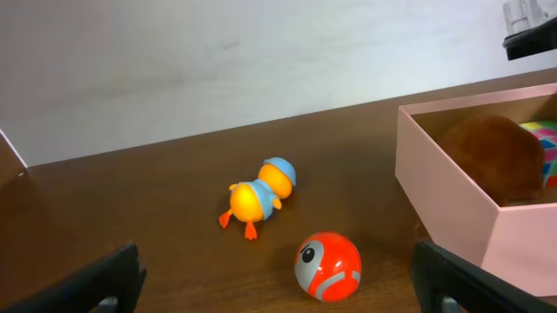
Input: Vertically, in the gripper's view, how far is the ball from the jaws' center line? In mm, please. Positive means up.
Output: -105
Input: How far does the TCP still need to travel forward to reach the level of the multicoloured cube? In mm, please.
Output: 231
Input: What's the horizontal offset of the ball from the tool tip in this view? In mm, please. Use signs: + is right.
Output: +39
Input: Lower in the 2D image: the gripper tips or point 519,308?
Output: point 519,308
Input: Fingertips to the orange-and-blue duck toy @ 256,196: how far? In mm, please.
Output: 242
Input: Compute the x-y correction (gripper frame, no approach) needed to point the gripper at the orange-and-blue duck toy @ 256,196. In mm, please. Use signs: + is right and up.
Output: [-28, -117]
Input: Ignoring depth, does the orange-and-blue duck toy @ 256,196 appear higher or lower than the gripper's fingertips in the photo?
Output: higher
